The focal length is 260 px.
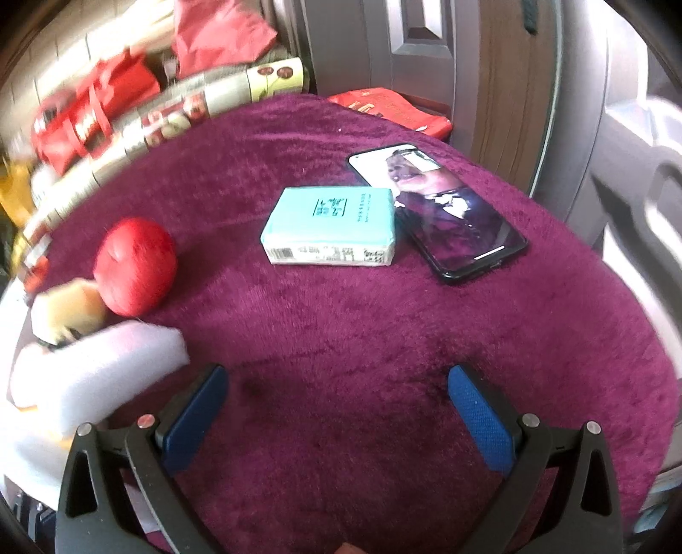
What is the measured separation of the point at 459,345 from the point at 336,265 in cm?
7.8

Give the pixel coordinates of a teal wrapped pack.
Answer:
(330, 226)

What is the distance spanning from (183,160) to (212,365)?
1.162ft

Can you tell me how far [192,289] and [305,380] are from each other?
9.9 centimetres

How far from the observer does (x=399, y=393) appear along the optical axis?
100 mm

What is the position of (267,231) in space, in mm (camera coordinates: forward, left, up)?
(133, 38, 30)

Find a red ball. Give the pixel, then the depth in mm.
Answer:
[134,266], 115 mm

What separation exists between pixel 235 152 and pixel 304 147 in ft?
0.325

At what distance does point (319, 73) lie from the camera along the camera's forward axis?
0.542 m

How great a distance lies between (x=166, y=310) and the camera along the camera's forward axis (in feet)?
0.469

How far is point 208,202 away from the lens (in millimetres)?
215

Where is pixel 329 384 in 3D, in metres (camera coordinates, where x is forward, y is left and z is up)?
(0.107, 0.004, -0.041)

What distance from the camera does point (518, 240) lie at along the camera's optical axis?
5.15 inches

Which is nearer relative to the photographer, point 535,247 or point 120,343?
point 120,343

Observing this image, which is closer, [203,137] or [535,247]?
[535,247]

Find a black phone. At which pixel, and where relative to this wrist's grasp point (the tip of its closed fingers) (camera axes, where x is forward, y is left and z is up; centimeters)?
(439, 213), offset (2.3, -6.3, 8.4)

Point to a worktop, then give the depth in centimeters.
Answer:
(341, 324), 12.4 centimeters

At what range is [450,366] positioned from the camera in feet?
0.338

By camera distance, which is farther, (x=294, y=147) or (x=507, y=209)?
(x=294, y=147)

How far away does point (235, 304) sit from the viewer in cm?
14.0

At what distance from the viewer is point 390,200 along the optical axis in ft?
0.437
